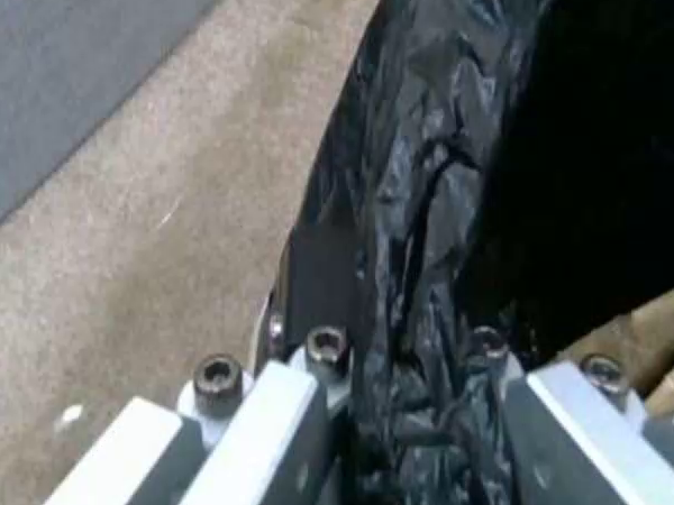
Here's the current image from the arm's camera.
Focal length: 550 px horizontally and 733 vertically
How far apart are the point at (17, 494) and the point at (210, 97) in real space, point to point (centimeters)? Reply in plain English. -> About 32.7 centimetres.
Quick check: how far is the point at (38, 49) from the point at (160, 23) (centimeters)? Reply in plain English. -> Around 14.1 centimetres.
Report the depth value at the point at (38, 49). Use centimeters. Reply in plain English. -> 43.1 centimetres or so.
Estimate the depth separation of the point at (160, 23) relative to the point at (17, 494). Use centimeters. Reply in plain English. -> By about 14.4 centimetres.
